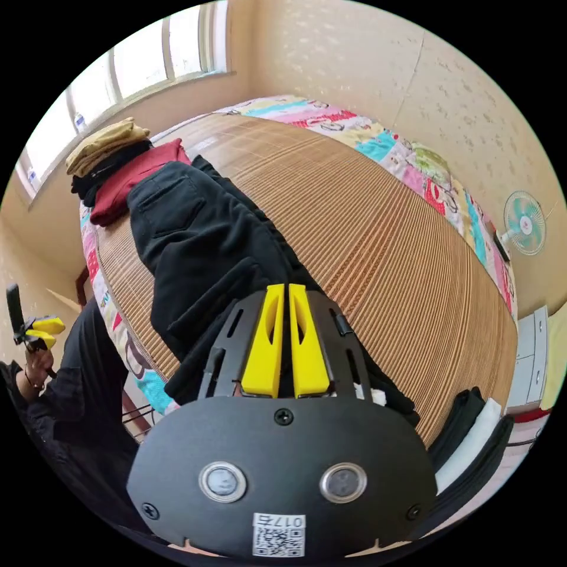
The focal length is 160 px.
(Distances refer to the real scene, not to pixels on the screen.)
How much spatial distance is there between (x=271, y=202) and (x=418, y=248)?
1.292 feet

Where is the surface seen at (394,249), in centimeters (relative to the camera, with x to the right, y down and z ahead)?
(25.9, -9.4, 32.9)

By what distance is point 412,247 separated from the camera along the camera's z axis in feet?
1.12

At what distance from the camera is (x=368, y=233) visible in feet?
1.10

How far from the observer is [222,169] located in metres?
0.38

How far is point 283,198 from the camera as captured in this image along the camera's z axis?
345 millimetres

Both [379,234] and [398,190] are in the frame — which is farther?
[398,190]

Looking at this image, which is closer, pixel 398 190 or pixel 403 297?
pixel 403 297

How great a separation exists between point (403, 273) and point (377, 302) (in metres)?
0.12

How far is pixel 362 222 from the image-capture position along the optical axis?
0.35 m

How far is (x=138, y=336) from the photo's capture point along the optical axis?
219mm

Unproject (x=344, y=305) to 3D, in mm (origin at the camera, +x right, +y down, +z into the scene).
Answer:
(107, 27, 277)

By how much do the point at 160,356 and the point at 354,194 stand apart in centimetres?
56.3

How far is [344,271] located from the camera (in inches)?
11.79

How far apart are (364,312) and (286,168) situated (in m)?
0.42

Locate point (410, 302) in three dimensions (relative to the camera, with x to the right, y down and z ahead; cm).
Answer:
(26.9, 2.6, 28.8)

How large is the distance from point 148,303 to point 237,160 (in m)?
0.45

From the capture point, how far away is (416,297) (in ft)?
0.96

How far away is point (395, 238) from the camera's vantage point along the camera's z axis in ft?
1.12

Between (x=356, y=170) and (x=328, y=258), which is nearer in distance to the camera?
(x=328, y=258)

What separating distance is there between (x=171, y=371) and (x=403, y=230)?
1.934ft
